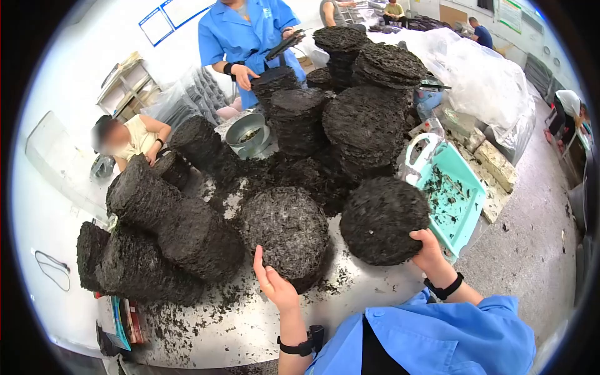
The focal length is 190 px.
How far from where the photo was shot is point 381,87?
0.485m

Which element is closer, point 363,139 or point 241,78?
point 363,139

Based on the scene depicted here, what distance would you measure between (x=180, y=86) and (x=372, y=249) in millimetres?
2222

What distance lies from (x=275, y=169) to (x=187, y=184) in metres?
0.539

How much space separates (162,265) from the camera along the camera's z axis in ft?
1.436

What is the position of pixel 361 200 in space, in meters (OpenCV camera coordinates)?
(0.127, 0.015, 0.434)

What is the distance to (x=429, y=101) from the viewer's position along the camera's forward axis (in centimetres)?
60.3

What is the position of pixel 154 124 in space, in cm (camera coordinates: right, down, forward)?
(-105.2, -47.7, 95.8)

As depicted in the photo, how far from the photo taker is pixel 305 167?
0.650 meters

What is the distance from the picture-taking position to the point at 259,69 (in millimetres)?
843

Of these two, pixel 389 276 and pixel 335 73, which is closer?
pixel 389 276

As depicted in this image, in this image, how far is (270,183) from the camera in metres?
0.670

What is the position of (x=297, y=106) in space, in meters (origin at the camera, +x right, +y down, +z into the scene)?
(-0.029, -0.273, 0.557)

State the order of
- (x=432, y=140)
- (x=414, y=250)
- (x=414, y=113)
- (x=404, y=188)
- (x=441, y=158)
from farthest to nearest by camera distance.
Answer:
(x=414, y=113), (x=441, y=158), (x=432, y=140), (x=404, y=188), (x=414, y=250)

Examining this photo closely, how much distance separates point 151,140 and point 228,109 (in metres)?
0.663

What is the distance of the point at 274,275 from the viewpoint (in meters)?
0.336

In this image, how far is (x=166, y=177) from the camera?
0.750 m

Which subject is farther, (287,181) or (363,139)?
(287,181)

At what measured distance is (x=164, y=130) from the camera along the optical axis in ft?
3.386

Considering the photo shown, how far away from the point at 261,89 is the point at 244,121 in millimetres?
229

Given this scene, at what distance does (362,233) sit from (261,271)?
0.760 feet

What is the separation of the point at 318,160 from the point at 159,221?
58.3 cm

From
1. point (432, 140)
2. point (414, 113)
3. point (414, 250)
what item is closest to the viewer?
point (414, 250)
